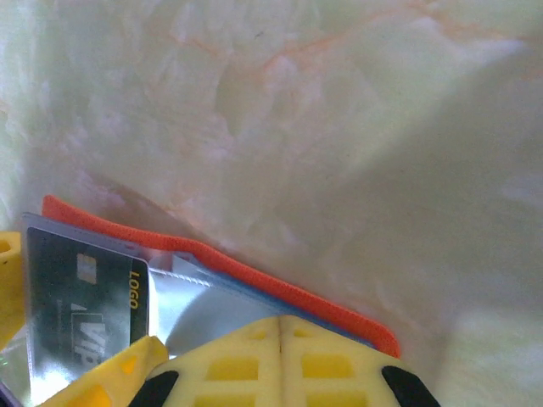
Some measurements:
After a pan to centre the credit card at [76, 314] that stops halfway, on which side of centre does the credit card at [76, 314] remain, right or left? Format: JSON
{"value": "left"}
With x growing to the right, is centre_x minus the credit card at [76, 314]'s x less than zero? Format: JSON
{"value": "no"}
